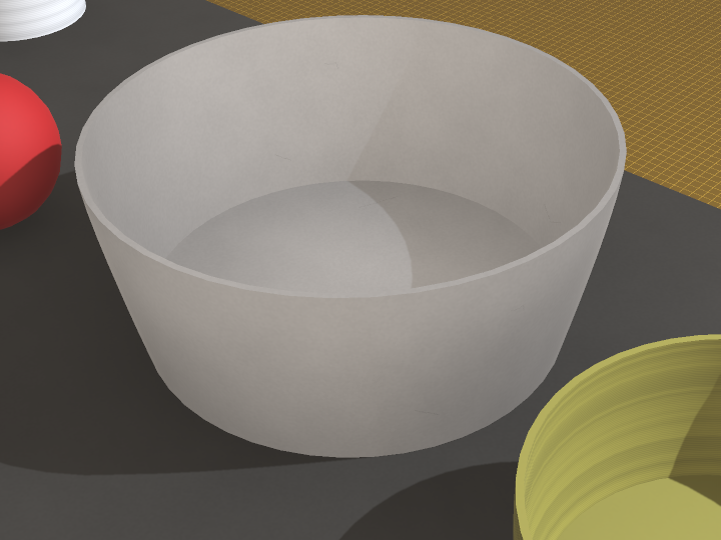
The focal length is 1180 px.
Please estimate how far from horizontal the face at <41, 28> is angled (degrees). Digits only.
90

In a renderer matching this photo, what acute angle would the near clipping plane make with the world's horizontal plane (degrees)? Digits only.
53

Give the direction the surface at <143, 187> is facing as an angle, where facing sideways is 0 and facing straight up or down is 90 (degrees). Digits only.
11

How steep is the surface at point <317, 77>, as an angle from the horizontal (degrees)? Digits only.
81

